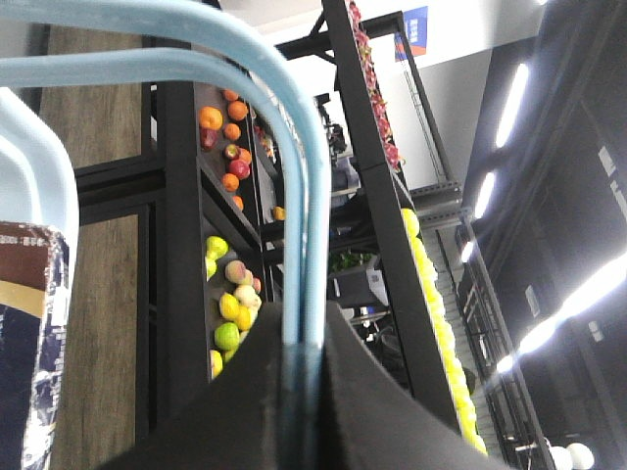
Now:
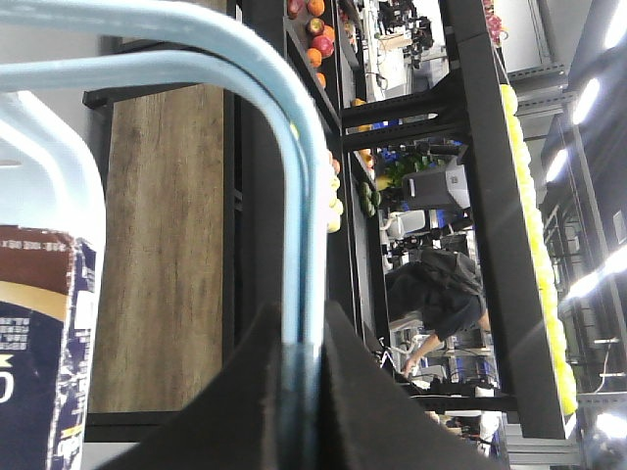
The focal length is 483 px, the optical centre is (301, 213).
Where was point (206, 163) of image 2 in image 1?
[118, 302]
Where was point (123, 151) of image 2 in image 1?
hidden
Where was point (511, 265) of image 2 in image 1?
[429, 386]
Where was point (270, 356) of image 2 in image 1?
on the gripper
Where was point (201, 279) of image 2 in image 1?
[110, 435]
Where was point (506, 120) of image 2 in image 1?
[408, 240]
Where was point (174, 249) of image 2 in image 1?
[81, 401]
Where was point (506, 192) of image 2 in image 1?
[417, 312]
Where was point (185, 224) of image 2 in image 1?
[94, 372]
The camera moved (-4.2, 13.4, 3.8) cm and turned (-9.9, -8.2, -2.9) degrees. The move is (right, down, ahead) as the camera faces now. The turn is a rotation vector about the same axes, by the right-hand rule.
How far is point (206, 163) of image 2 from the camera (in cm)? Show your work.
Same point in image 1: (118, 302)
Lens distortion: small
With the camera's turn undone = (118, 302) rotated by (9.9, 8.2, 2.9) degrees = (194, 208)
Shift in y = 208 − 163 = 45 px
Pixels from centre = 208 − 213 = -5 px
Depth = (focal length × move down − pixels from centre × move ahead) / shift = (483 × 13.4 − (-5) × 3.8) / 45 = (6472.2 − (-19)) / 45 = 6491.2 / 45 = 144.2 cm
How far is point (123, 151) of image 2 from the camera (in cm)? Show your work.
Same point in image 1: hidden, so can't triangulate
Estimated depth ≈ 154.3 cm
